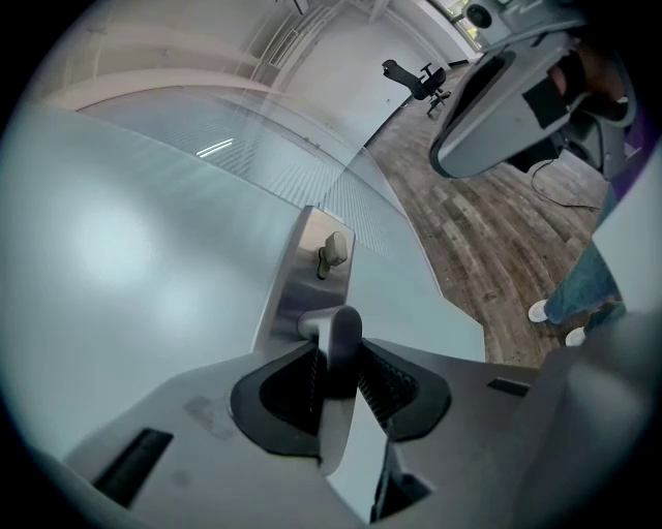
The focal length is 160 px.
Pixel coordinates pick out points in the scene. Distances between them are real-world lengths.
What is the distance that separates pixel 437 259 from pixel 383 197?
0.691 metres

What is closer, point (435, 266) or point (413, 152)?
point (435, 266)

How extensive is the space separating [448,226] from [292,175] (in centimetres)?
113.8

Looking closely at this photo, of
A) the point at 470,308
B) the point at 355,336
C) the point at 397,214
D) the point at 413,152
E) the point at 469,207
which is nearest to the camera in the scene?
the point at 355,336

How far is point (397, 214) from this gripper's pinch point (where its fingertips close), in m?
1.364

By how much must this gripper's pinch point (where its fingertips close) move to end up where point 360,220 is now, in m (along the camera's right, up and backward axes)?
(0.126, 0.255, -0.608)

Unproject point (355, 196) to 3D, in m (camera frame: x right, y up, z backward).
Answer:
(0.136, 0.390, -0.871)

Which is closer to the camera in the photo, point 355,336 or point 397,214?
point 355,336

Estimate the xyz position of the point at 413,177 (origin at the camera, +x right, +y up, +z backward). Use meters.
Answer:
(0.950, 1.009, -1.577)

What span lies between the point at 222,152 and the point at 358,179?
994 millimetres

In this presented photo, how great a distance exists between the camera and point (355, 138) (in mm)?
3046

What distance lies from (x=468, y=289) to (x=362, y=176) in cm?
120.4

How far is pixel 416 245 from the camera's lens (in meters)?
1.104

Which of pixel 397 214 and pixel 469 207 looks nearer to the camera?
pixel 469 207

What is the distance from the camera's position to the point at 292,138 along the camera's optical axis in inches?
33.66

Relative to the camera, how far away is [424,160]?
4.942 ft

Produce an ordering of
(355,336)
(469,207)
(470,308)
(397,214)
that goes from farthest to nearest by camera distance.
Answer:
(397,214)
(469,207)
(470,308)
(355,336)

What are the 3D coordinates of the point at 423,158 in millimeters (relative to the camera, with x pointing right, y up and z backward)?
(1110, 1272, -1529)

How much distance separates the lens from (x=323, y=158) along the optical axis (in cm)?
95.0

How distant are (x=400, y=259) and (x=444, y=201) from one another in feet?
2.813

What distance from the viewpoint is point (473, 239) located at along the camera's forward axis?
0.821m

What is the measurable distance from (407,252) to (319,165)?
735 millimetres

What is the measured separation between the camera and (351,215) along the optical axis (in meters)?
0.688

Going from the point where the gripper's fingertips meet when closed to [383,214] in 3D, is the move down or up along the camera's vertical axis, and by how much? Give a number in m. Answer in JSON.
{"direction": "up", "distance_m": 0.383}

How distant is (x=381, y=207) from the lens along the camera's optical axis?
1078mm

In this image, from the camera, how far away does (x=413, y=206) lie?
1418mm
